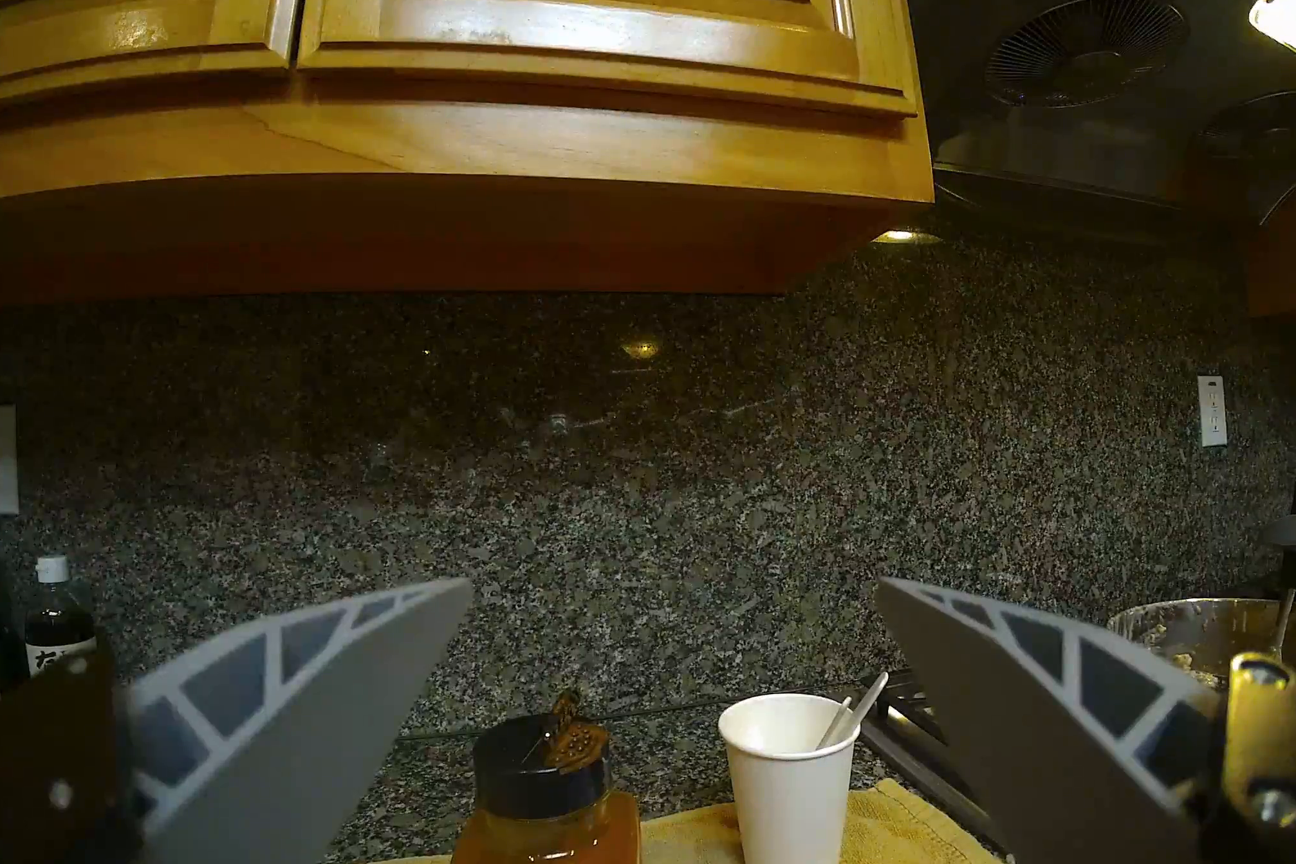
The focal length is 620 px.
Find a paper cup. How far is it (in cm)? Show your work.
Location: (789, 782)
Opposite edges: (736, 807), (848, 786)
Apparent size = sqrt((848 - 736)^2 + (807 - 786)^2) = 114 px
Actual size ≈ 6.8 cm
Distance from the camera = focal length * actual size / apparent size = 620 * 6.8 / 114 = 37.0 cm
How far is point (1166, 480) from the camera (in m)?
0.858
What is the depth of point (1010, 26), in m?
0.528
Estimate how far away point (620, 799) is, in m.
0.272
